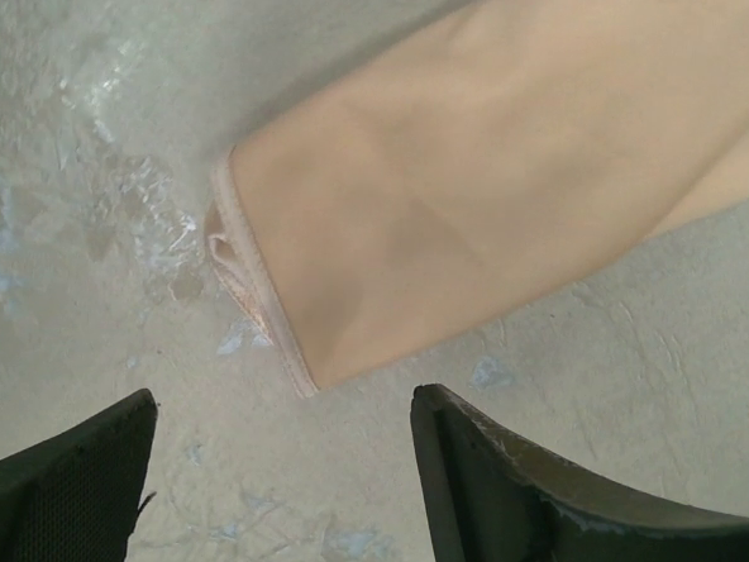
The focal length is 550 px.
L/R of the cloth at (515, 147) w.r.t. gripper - Right.
